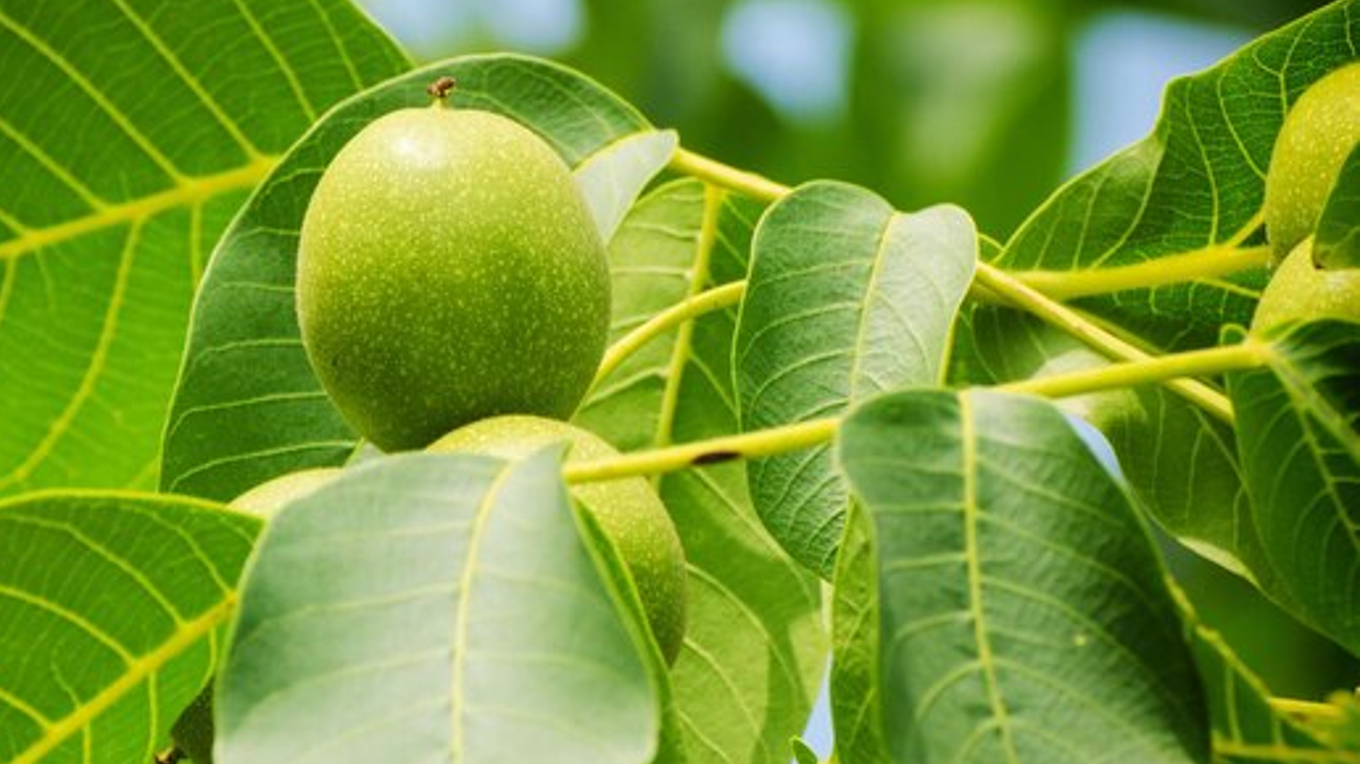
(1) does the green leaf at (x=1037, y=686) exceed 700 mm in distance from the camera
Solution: No.
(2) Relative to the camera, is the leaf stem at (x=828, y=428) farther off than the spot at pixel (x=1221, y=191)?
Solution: No.
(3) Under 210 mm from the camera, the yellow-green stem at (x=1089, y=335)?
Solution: No.
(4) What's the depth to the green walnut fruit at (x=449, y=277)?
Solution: Somewhere near 438 mm.
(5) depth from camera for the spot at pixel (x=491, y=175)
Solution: About 442 mm.
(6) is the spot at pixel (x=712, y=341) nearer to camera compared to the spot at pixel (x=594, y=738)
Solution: No.
